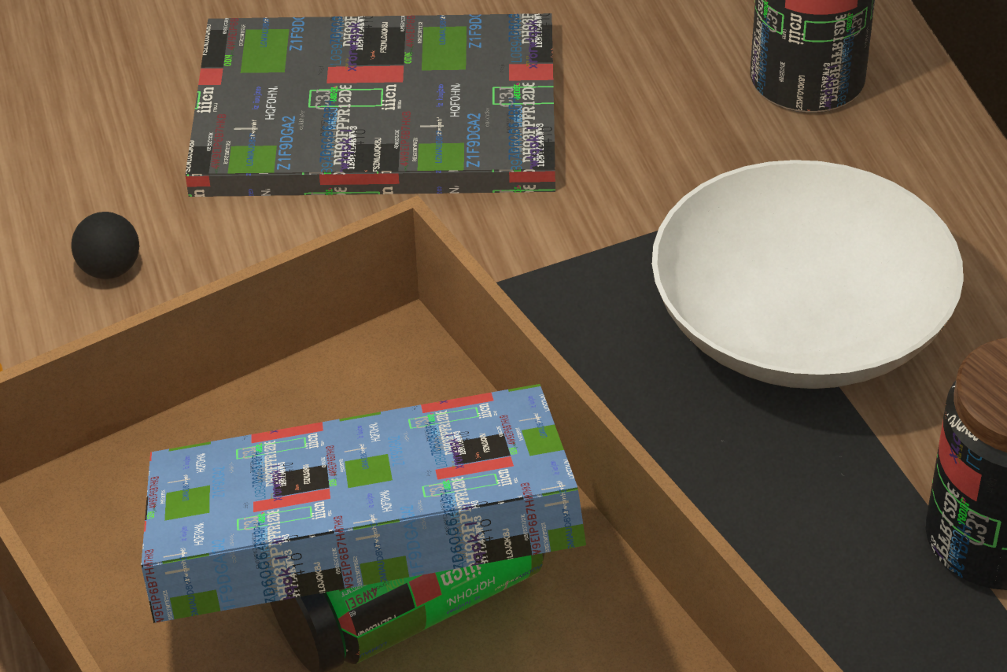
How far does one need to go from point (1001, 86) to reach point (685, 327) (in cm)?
72.9

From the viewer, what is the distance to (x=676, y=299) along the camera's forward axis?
4.364ft

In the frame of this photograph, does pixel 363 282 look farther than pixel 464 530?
Yes

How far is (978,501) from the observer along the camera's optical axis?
1.166m

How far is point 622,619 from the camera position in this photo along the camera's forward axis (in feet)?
3.935

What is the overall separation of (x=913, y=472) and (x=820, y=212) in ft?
0.622

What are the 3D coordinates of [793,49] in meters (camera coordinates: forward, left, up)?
(1.445, -0.180, 0.178)

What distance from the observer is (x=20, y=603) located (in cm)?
118.7

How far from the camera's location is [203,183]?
1.431 m

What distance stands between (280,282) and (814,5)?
14.85 inches

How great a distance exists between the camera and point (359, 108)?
1467 millimetres

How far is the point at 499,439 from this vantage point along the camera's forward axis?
114.0 cm

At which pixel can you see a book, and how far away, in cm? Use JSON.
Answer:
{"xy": [374, 106], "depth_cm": 146.8}

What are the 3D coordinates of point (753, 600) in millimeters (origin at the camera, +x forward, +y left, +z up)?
(1123, -120, -127)

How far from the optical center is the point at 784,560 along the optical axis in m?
1.228

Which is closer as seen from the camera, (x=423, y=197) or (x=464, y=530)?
(x=464, y=530)

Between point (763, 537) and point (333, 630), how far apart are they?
0.807 ft
